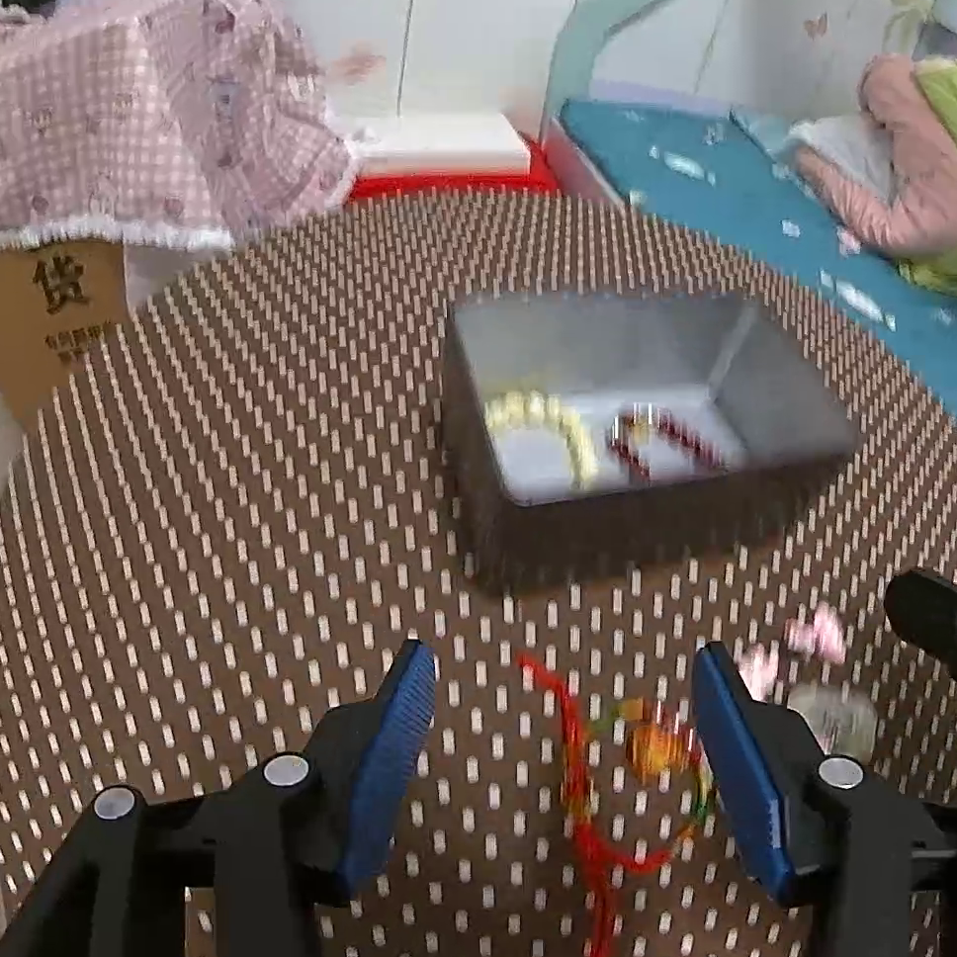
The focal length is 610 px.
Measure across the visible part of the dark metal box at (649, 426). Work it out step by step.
True span ≈ 10.9 cm
Endpoints: (627, 297), (672, 559)
Span in the image = √((672 - 627)² + (559 - 297)²) = 266 px
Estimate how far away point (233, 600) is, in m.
0.200
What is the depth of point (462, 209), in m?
0.387
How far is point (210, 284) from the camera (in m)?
0.300
